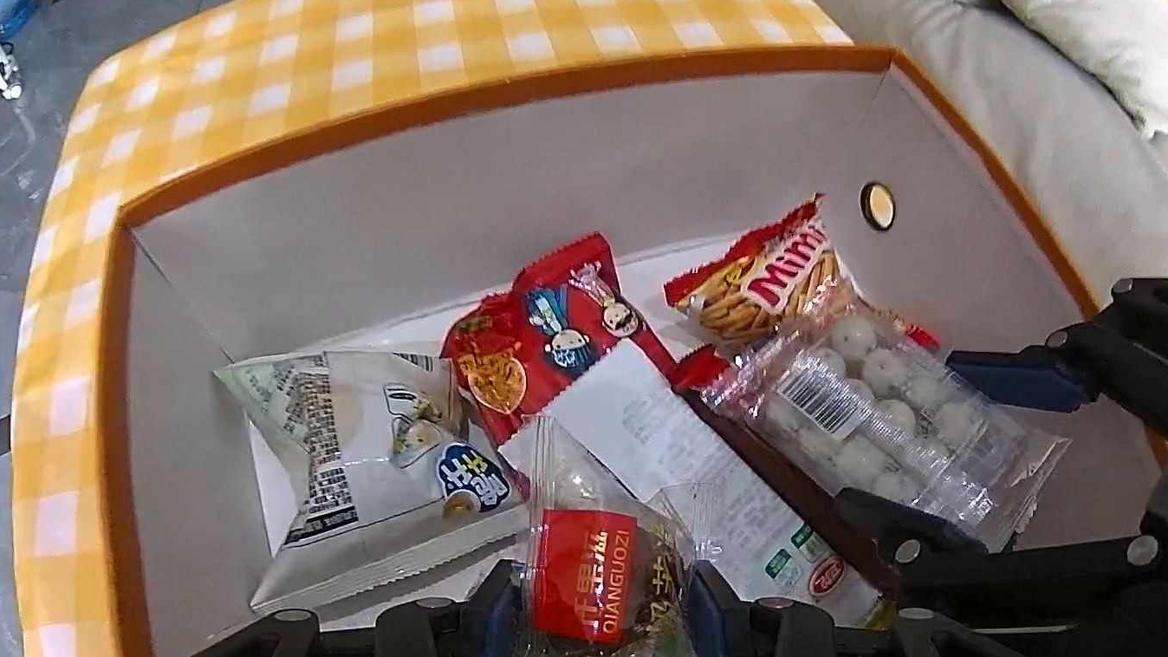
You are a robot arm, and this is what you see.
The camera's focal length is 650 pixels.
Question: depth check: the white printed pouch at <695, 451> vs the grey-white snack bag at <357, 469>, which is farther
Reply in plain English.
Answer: Checking the white printed pouch at <695, 451> against the grey-white snack bag at <357, 469>, the farther from the camera turns out to be the white printed pouch.

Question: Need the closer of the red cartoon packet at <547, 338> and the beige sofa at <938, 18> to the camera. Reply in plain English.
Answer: Of the red cartoon packet at <547, 338> and the beige sofa at <938, 18>, the one in front from the camera's view is the red cartoon packet.

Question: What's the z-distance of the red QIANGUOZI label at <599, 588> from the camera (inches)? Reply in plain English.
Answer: The red QIANGUOZI label at <599, 588> is at a depth of 4.8 in.

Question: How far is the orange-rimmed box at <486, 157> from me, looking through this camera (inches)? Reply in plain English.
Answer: The depth of the orange-rimmed box at <486, 157> is 8.0 in.

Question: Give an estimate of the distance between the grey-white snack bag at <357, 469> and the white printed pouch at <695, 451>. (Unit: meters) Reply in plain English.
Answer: The actual distance between the grey-white snack bag at <357, 469> and the white printed pouch at <695, 451> is close to 0.112 m.

